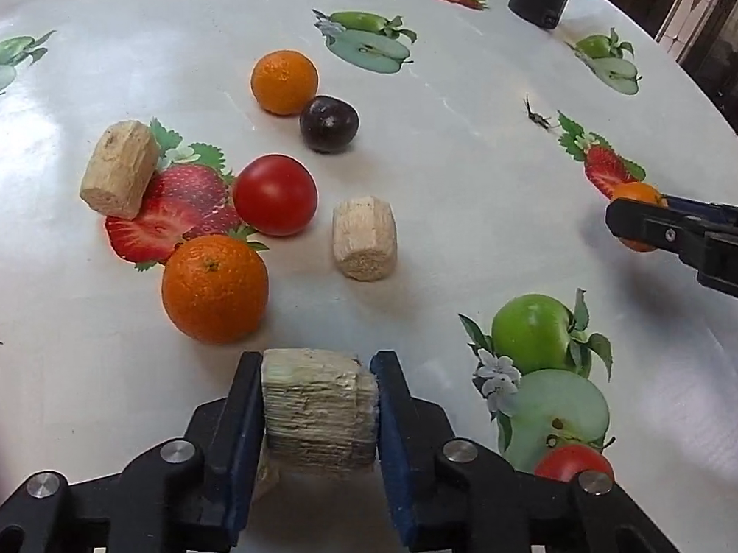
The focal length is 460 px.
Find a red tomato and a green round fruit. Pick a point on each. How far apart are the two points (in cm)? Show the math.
Red tomato: at (275, 199), depth ≈ 16.9 cm
Green round fruit: at (529, 328), depth ≈ 17.6 cm
Gap across the image ≈ 11.8 cm
Depth gap = 17.6 - 16.9 = 0.7 cm
Distance = √(gap across the image² + depth gap²) = √(11.8² + 0.7²) = 11.8 cm
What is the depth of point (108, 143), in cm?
16.7
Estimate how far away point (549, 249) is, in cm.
20.4
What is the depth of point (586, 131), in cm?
27.8
